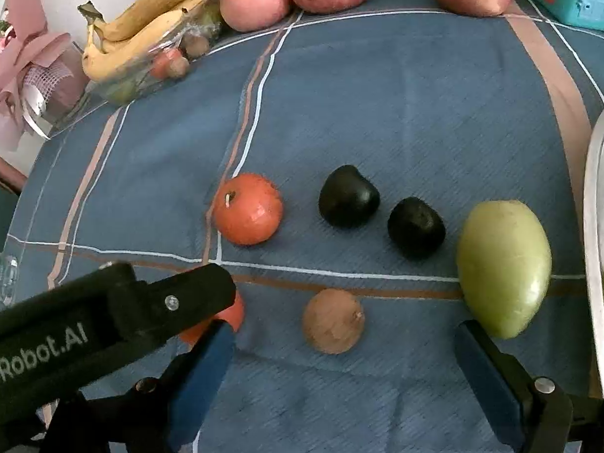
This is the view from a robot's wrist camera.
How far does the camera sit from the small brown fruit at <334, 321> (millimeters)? around 111 millimetres
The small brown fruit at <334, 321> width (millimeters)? around 24 millimetres
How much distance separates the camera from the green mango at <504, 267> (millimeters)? around 92 millimetres
